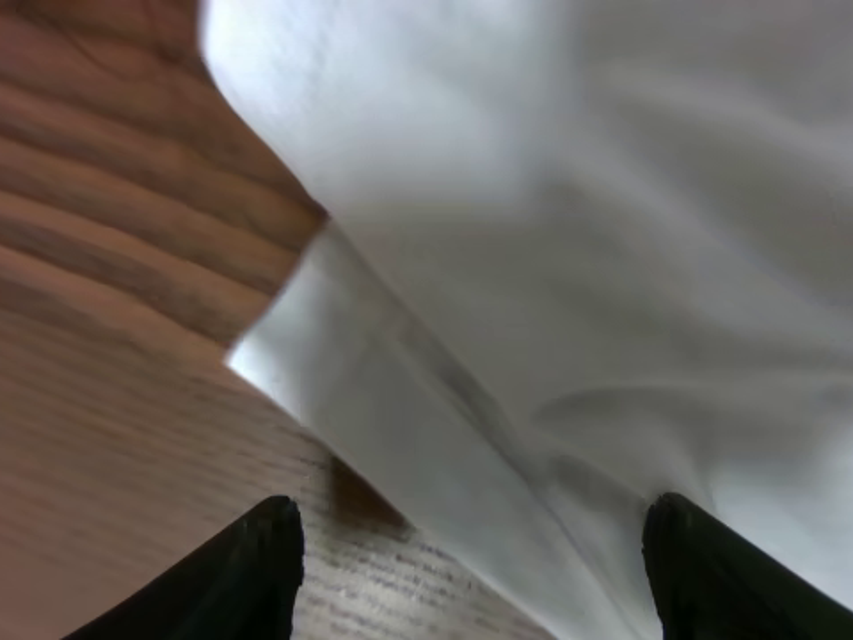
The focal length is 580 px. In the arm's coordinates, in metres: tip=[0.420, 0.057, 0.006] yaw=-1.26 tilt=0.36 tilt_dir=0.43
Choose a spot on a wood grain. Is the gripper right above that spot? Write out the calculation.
Wood grain: pixel (109, 219)
Spot straight below the gripper: (473, 490)
Error right in the image ≈ -0.069 m
Error up in the image ≈ 0.050 m
Image right, in the arm's axes = (cos(yaw), sin(yaw)) = (cos(-1.26), sin(-1.26)) = (0.306, -0.952)
Image up, in the arm's axes = (-sin(yaw), cos(yaw)) = (0.952, 0.306)
Move = error right × image right + error up × image up = -0.069 × (0.306, -0.952) + 0.050 × (0.952, 0.306) = (0.026, 0.081) m
Goal = tip + move = (0.420, 0.057) + (0.026, 0.081) = (0.446, 0.138) m
Distance to move = √(0.026² + 0.081²) = 0.085 m
Lined up (within 0.02 m)? 0.085 ≥ 0.02, so no
